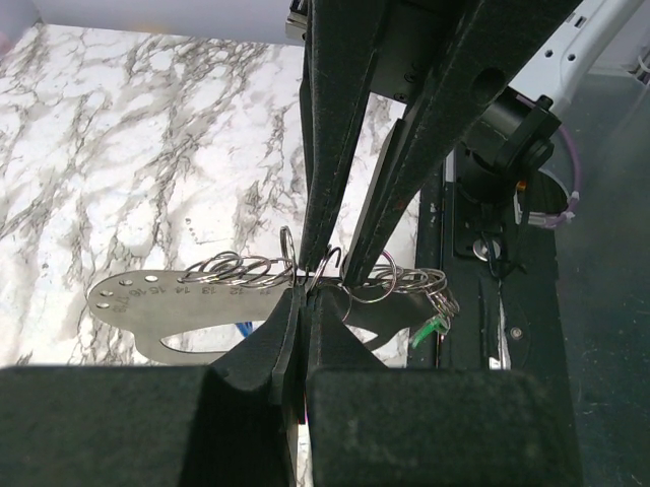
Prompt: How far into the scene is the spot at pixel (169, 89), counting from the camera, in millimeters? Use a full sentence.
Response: Seen from the camera, the spot at pixel (169, 89) lies at a depth of 608 millimeters.

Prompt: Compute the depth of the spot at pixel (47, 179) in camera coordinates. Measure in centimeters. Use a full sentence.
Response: The camera is separated from the spot at pixel (47, 179) by 52.0 centimeters.

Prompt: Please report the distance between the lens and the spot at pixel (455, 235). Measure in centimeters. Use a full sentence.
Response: The spot at pixel (455, 235) is at a depth of 46.1 centimeters.

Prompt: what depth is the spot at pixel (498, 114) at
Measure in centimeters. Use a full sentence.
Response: From the lens, the spot at pixel (498, 114) is about 37.6 centimeters away.

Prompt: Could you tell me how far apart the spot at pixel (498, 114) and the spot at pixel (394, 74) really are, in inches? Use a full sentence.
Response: The segment joining the spot at pixel (498, 114) and the spot at pixel (394, 74) has a length of 11.0 inches.

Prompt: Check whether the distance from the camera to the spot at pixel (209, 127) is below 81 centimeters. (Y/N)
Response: Y.

